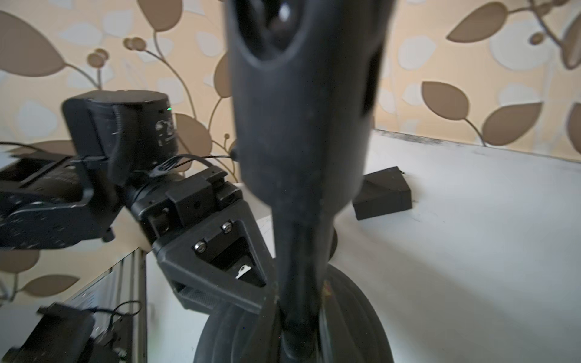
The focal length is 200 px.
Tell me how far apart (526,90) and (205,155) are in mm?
730

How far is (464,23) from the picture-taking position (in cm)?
35.5

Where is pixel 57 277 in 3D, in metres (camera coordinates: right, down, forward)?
(-0.597, 0.233, 0.511)

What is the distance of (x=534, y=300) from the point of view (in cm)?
22.9

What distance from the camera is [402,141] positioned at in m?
0.523

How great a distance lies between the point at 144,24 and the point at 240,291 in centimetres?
62.0

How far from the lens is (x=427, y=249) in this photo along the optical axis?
311 mm

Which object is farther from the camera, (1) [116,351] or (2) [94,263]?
(2) [94,263]

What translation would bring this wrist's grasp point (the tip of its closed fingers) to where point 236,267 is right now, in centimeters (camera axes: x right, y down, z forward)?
(-4.5, 1.2, 5.7)

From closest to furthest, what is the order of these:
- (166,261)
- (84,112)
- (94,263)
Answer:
(166,261) → (84,112) → (94,263)

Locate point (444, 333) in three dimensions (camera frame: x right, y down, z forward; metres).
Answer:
(0.172, 0.169, 0.235)

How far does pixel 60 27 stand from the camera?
16.06 inches

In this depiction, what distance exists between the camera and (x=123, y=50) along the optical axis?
46.6cm

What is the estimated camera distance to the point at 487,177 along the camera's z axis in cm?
36.3

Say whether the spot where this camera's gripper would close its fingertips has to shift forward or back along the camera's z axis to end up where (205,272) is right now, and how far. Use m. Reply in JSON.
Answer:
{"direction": "forward", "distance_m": 0.034}

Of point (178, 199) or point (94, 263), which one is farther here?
point (94, 263)

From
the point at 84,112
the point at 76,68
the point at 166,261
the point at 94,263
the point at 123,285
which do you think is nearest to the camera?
the point at 166,261

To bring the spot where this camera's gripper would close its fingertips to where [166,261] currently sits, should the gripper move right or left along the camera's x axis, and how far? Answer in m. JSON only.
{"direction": "left", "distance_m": 0.085}

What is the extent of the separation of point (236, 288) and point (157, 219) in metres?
0.078

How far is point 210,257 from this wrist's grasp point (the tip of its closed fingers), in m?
0.083

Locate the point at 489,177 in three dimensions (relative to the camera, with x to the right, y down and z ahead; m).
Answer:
(0.345, -0.001, 0.362)

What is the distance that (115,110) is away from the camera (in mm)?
165

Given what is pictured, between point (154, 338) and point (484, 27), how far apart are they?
76.1 centimetres

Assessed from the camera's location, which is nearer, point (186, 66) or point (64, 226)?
point (64, 226)

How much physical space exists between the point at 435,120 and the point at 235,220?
0.516m

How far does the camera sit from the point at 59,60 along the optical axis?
0.419 meters

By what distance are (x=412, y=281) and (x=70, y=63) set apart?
748 mm
